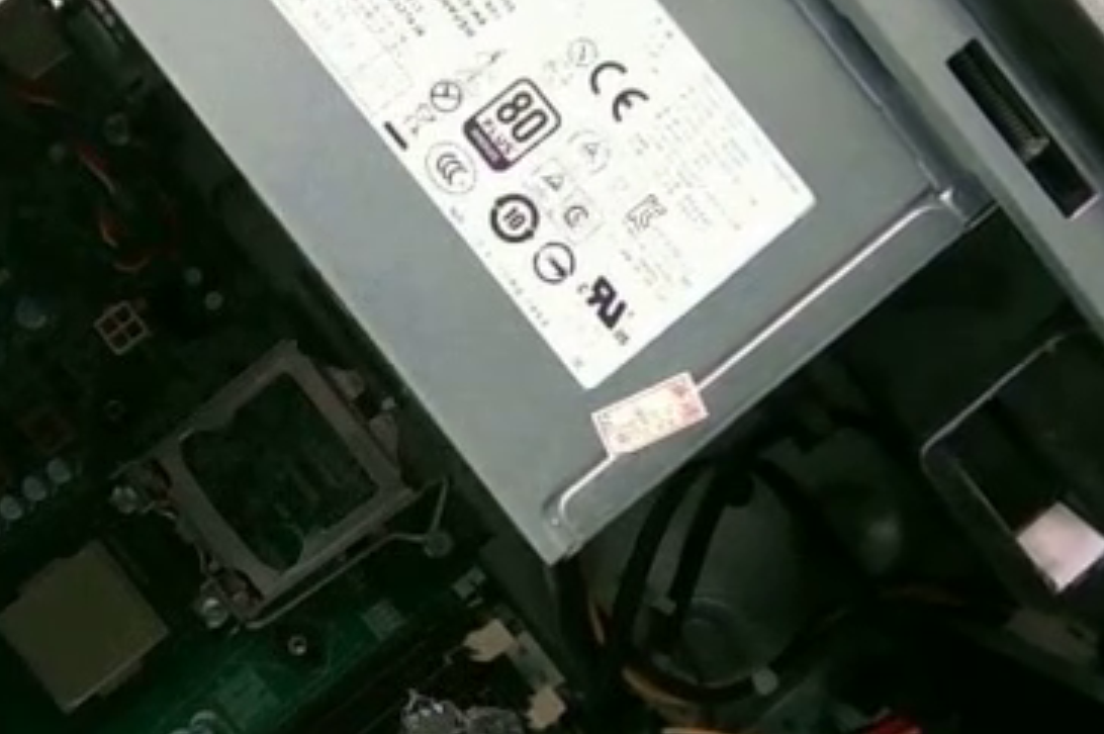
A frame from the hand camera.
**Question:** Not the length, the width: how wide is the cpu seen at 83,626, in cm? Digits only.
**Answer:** 3.3

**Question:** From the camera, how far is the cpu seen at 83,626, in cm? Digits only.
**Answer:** 29.4

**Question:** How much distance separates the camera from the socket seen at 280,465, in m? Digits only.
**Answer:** 0.299

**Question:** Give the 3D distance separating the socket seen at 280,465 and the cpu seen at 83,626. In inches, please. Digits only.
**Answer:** 2.4

